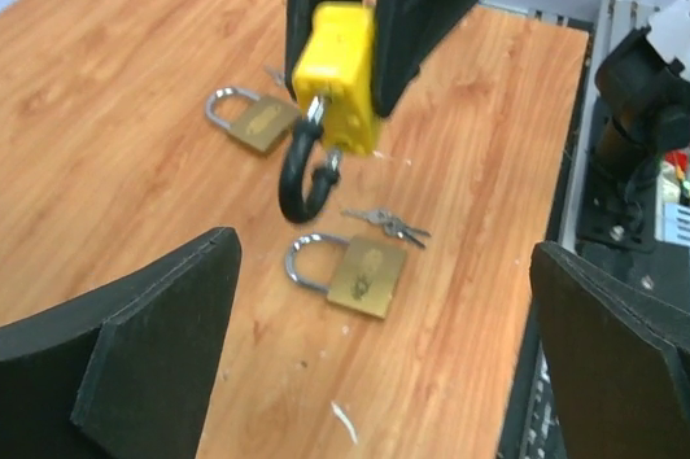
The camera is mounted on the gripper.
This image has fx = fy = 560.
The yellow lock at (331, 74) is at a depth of 7.1 inches.
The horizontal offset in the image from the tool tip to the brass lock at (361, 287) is 0.9 inches to the left.
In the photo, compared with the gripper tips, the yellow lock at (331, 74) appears higher.
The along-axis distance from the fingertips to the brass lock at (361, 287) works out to 5.8 inches.
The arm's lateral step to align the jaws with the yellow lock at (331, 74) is 0.7 inches to the left.
